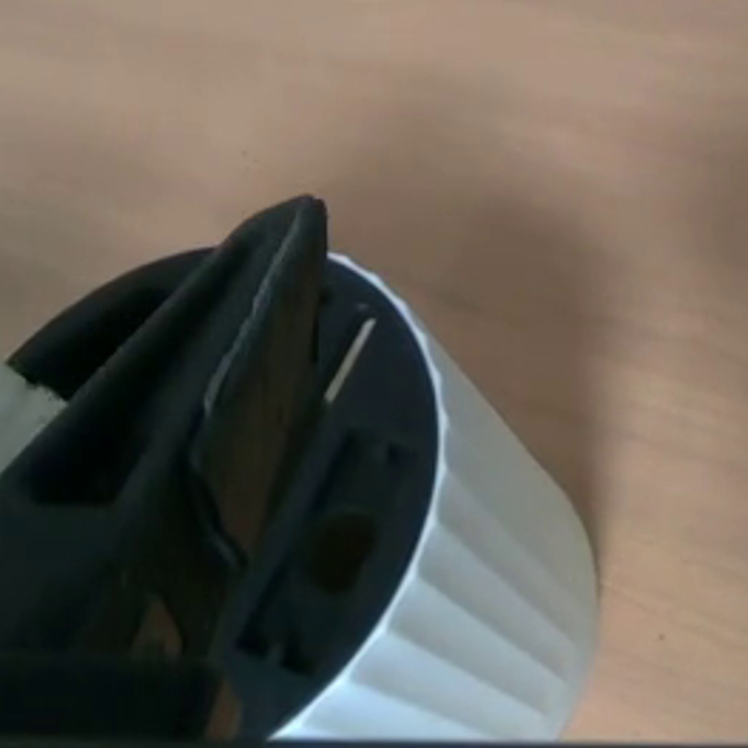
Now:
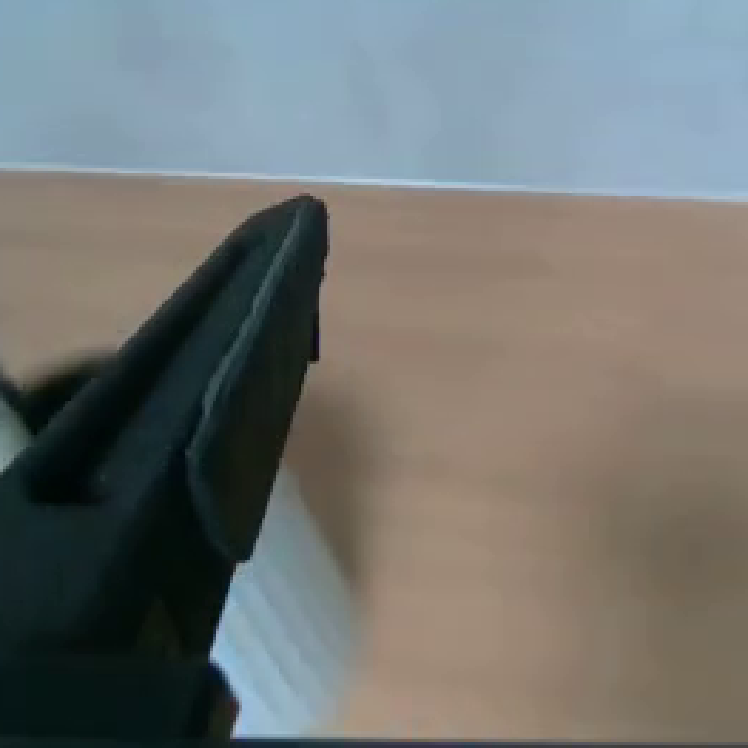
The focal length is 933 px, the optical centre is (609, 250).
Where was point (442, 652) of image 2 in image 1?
[746, 693]
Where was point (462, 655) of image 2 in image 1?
out of view
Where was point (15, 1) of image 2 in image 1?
out of view
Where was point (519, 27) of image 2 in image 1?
out of view
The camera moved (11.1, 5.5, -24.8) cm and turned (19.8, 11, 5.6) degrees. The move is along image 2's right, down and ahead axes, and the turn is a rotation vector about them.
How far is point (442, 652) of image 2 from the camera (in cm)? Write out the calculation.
Same point in image 1: (746, 693)
Lens distortion: small
Corrected for the turn = (746, 693) rotated by (-19.8, -11, -5.6) degrees = (649, 1163)
Disparity in y = 1163 - 652 = 511 px
Pixels from centre = 1163 - 250 = 913 px
Depth = (focal length * move down - pixels from centre * move ahead) / disparity = (933 * 5.5 - 913 * (-24.8)) / 511 = (5131.5 - (-22642.4)) / 511 = 27773.9 / 511 = 54.4 cm
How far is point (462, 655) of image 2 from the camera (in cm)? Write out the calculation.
Same point in image 1: out of view, so can't triangulate
Estimated depth: about 54.2 cm
